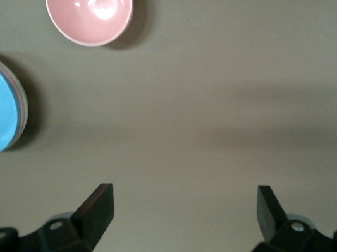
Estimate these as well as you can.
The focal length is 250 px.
In order to align with the blue plate at pixel <7, 110>, should the arm translate left or right? Answer in JSON.
=> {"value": "left"}
How far in front of the end effector tip, along its axis, is the blue plate at pixel <7, 110>? Use m. Answer in JSON.
=> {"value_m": 0.286}
Please tell me if, in the camera image, the end effector must shift up or down to be aimed at the blue plate at pixel <7, 110>. Answer in JSON.
=> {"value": "up"}
